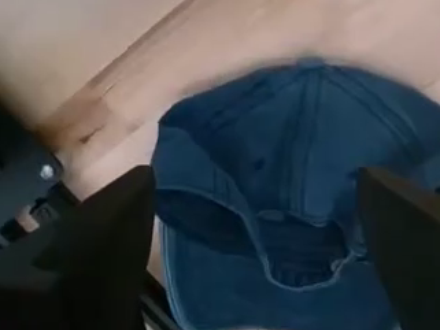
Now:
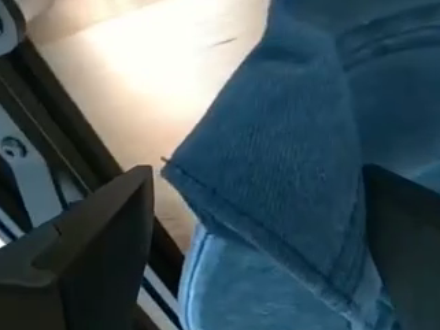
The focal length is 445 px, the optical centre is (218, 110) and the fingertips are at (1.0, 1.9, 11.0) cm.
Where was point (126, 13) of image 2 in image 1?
[103, 155]
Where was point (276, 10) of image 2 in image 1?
[161, 126]
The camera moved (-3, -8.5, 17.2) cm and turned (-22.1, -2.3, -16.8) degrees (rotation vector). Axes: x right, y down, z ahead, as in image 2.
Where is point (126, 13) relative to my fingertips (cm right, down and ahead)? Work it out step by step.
Same point in image 1: (103, 155)
Lens distortion: small
With the camera's turn undone = (103, 155) rotated by (22.1, 2.3, 16.8) degrees = (134, -52)
Parallax in y = -52 - 13 = -65 px
Pixels from centre = -52 - 110 = -162 px
Depth = (focal length * move down - pixels from centre * move ahead) / parallax = (445 * (-8.5) - (-162) * 17.2) / (-65) = (-3782.5 - (-2786.4)) / (-65) = -996.1 / (-65) = 15.3 cm
Right of the camera = (x - centre x) * depth / focal length = (126 - 218) * 15.3 / 445 = -3.2 cm
Down from the camera = (y - centre y) * depth / focal length = (13 - 110) * 15.3 / 445 = -3.3 cm
From the fingertips = (right, down, depth) - fingertips = (-3.2, -3.3, 15.3) - (1.0, 1.9, 11.0) = (-4.2, -5.2, 4.3) cm
Between the fingers? no
